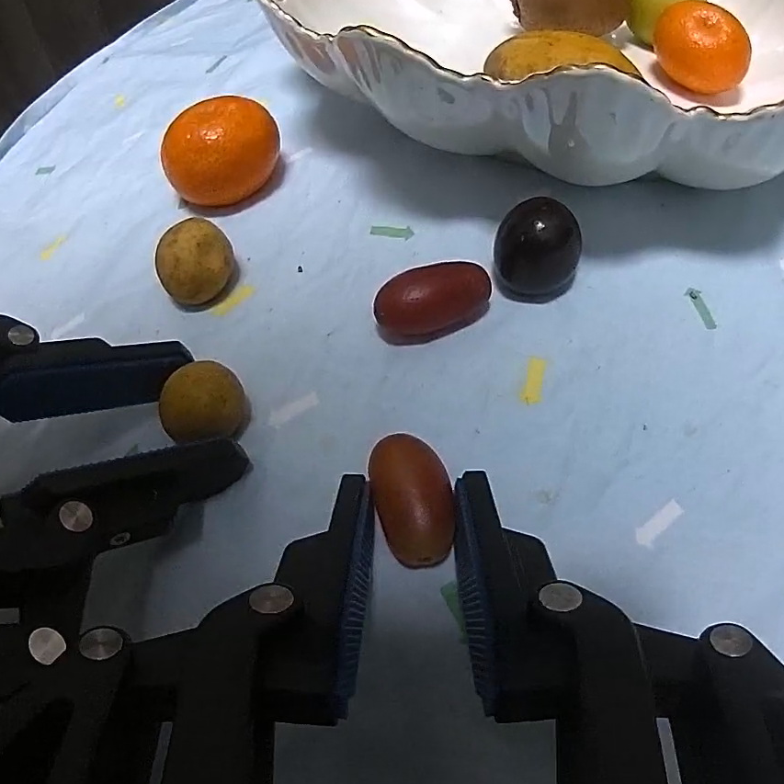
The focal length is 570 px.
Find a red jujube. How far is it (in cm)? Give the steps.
Position in the image: (413, 497)
Edge pixels: (394, 434), (435, 566)
Apparent span = √((435 − 394)² + (566 − 434)²) = 138 px
Physical span ≈ 3.1 cm
Distance = focal length × physical span / apparent span = 570 × 3.1 / 138 = 12.8 cm
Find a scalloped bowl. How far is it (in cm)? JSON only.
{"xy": [596, 142], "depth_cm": 14.0}
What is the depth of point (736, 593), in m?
0.106
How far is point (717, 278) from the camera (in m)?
0.164
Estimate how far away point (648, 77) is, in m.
0.232
